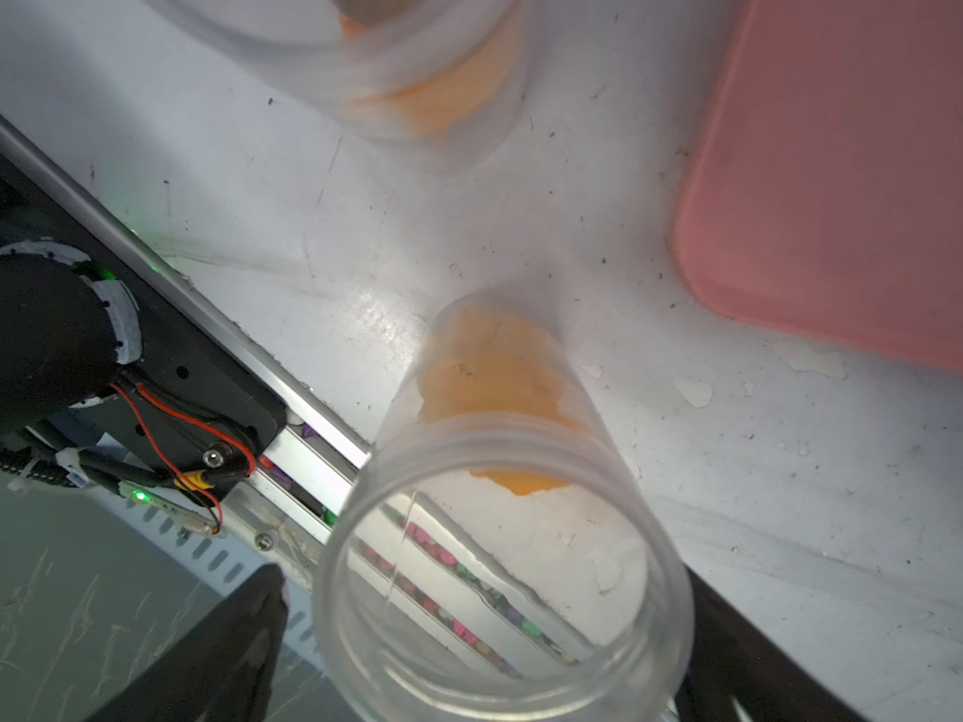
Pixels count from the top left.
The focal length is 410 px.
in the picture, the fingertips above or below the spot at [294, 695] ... above
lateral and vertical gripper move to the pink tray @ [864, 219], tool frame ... right by 150 millimeters, up by 61 millimeters
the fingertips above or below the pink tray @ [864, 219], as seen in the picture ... below
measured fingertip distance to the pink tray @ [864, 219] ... 189 millimeters
